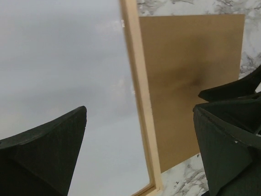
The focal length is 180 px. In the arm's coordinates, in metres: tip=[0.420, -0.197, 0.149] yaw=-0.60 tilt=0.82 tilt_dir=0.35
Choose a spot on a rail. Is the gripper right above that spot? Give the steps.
Rail: pixel (139, 113)
Going straight down, the gripper lands at: (94, 83)
Gap right in the image ~ 0.073 m
Gap up in the image ~ -0.061 m
Image right, in the arm's axes = (cos(yaw), sin(yaw)) = (cos(-0.60), sin(-0.60)) = (0.825, -0.565)
Image up, in the arm's axes = (-sin(yaw), cos(yaw)) = (0.565, 0.825)
Move = gap right * image right + gap up * image up = 0.073 * (0.825, -0.565) + (-0.061) * (0.565, 0.825) = (0.026, -0.092) m
Target = tip + move = (0.420, -0.197) + (0.026, -0.092) = (0.446, -0.289) m
Length of the move = sqrt(0.026**2 + (-0.092)**2) = 0.096 m
Lined up (within 0.02 m)? 0.096 >= 0.02, so no
